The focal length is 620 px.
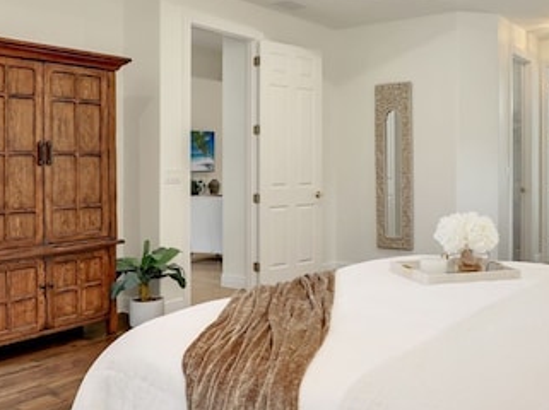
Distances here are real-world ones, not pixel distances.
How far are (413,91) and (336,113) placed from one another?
94 cm

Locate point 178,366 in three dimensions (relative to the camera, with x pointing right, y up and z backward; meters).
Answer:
(-0.25, -0.44, -1.84)

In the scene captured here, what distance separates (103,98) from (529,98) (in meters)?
4.77

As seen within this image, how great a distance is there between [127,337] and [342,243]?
475 cm

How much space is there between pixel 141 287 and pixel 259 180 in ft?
4.76

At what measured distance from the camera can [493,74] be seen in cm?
581

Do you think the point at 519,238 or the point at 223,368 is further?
the point at 519,238

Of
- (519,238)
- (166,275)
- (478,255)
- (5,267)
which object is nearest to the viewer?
(478,255)

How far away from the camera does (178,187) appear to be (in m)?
5.05

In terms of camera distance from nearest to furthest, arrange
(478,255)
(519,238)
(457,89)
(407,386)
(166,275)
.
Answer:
(407,386) < (478,255) < (166,275) < (457,89) < (519,238)

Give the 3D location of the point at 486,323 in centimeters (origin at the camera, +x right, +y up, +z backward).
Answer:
(66, -37, -193)

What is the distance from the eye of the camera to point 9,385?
3.69 m

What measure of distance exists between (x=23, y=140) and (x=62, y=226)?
603 mm

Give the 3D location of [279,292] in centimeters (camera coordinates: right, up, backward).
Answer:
(3, -33, -246)

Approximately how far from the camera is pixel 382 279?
2.74 m

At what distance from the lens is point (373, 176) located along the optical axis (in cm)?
641

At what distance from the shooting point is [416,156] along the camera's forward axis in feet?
20.0

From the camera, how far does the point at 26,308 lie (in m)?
4.14

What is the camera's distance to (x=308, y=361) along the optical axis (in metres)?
1.73

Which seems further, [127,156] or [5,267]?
[127,156]

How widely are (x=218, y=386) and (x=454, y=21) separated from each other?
194 inches

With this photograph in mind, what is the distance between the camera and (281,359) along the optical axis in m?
1.74

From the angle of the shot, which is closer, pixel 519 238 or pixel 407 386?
pixel 407 386
